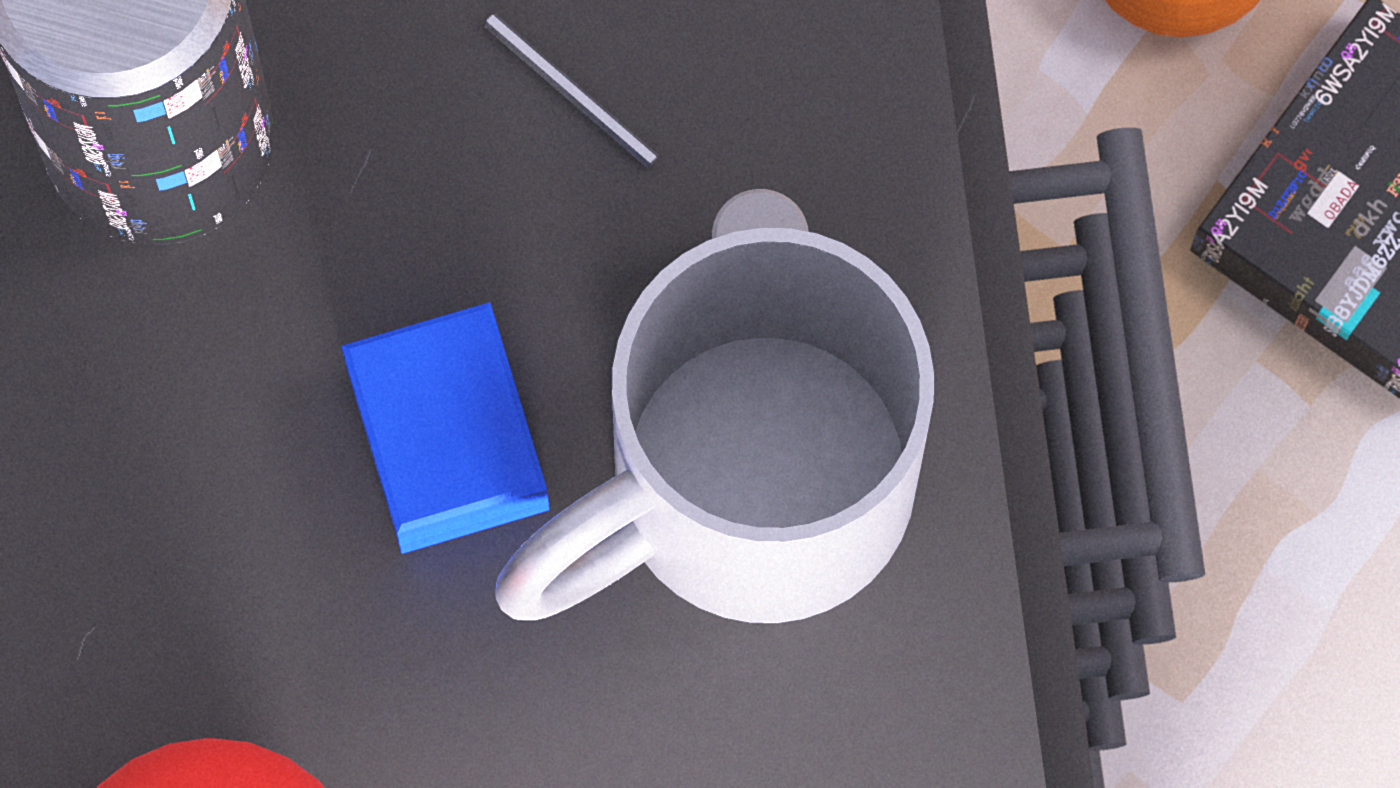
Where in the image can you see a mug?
(749,434)

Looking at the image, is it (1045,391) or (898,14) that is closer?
(898,14)

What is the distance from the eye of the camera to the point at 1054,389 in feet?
5.436

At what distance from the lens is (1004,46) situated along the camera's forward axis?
1817 mm

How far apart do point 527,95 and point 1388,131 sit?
1.546 ft

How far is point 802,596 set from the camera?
1.325 m

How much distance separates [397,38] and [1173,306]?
47.2 cm

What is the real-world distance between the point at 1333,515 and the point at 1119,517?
312mm

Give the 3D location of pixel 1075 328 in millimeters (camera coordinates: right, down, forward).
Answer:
(99, -17, 1577)

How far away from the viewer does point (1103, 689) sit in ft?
5.376

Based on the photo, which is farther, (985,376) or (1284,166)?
(1284,166)

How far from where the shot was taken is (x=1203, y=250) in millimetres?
1792

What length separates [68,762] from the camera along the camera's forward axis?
4.409 feet

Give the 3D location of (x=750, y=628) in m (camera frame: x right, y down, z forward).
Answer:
(0.011, 0.053, 1.352)

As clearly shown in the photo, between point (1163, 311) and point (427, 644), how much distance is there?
0.644ft

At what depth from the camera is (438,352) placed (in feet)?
4.391

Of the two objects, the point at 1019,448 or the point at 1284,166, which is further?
the point at 1284,166

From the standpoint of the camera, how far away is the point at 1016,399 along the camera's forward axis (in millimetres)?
1377
